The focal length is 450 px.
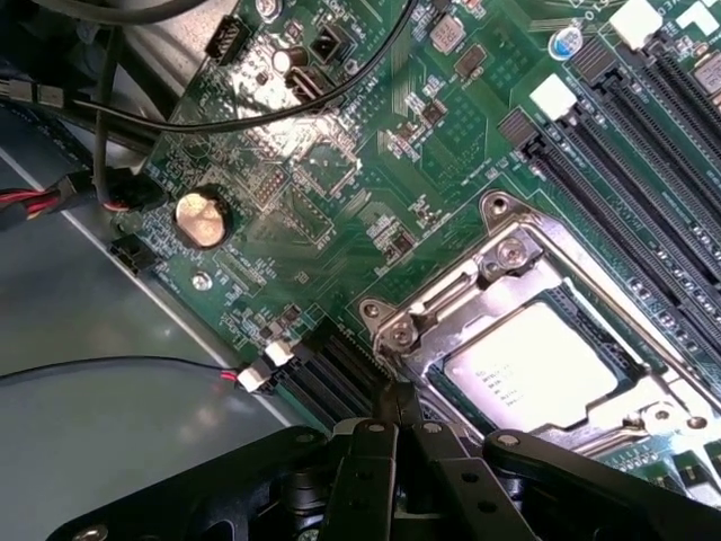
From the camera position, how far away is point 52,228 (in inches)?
6.64

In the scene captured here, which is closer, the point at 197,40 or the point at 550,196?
the point at 550,196

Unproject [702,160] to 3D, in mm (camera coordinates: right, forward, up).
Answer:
(87, 112, 29)

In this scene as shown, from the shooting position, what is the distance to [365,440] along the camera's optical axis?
0.104 m

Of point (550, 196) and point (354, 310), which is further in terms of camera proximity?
point (354, 310)

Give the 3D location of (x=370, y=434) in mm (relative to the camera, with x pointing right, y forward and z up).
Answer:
(2, 108, -39)

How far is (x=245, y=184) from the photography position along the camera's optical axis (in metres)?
0.156

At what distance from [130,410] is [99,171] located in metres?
0.079

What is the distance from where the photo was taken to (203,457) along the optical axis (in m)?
0.156

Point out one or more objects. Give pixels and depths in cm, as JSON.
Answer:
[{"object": "coin battery", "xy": [202, 216], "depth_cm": 16.0}, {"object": "green motherboard", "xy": [338, 158], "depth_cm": 14.2}, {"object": "metal-framed socket", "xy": [486, 286], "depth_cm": 13.8}, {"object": "cpu", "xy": [532, 366], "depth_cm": 14.3}]

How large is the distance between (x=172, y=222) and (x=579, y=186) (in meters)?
0.137

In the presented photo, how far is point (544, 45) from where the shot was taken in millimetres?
113

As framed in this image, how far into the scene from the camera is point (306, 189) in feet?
0.491

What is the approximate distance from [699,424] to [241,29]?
0.189 m

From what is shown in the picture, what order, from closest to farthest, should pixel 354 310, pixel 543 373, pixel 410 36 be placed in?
pixel 410 36 < pixel 543 373 < pixel 354 310

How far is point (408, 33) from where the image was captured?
0.397 ft

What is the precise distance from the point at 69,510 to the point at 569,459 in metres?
0.131

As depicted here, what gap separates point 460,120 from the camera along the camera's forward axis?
12.6 centimetres
